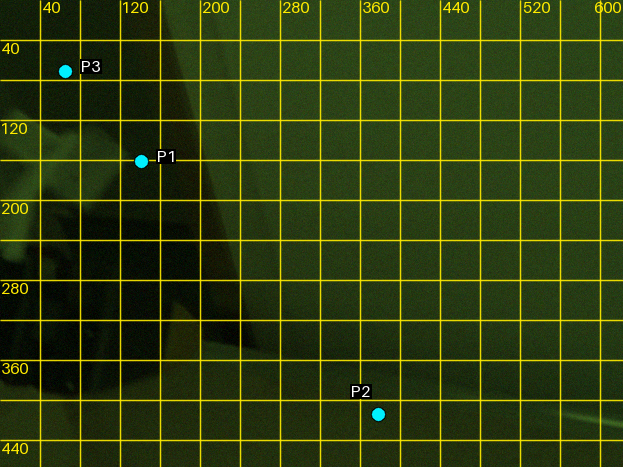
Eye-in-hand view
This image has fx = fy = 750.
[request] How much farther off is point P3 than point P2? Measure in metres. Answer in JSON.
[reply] {"answer_m": 2.26}
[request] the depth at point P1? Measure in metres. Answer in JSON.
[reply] {"answer_m": 3.08}
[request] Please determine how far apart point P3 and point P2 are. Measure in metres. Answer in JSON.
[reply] {"answer_m": 2.64}
